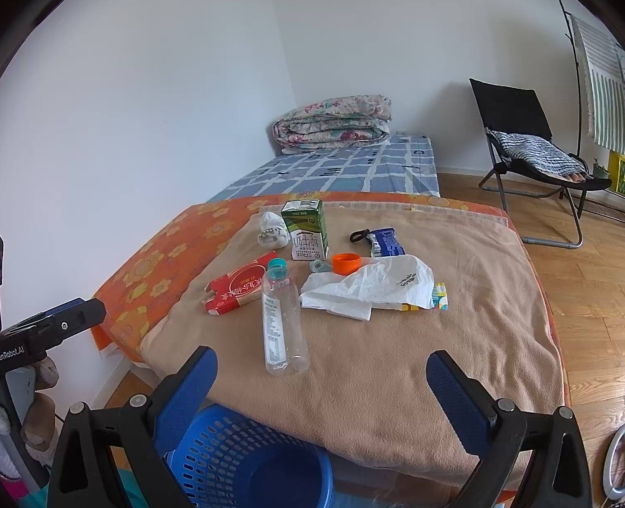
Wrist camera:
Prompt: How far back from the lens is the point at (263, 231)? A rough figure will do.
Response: About 524 millimeters.

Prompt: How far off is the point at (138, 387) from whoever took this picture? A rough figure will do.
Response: Its depth is about 641 millimeters.

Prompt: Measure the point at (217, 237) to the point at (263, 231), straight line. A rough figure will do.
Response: That's roughly 227 millimeters.

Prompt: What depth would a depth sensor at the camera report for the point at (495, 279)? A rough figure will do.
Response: It's about 337 millimeters away.

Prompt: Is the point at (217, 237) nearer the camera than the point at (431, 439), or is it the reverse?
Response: The point at (431, 439) is closer.

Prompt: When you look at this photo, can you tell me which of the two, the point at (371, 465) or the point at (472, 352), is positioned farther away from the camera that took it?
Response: It's the point at (472, 352).

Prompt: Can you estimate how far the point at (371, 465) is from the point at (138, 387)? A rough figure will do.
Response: Estimated: 846 millimeters.

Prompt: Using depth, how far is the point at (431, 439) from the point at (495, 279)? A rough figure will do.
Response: Straight line: 278 millimeters.

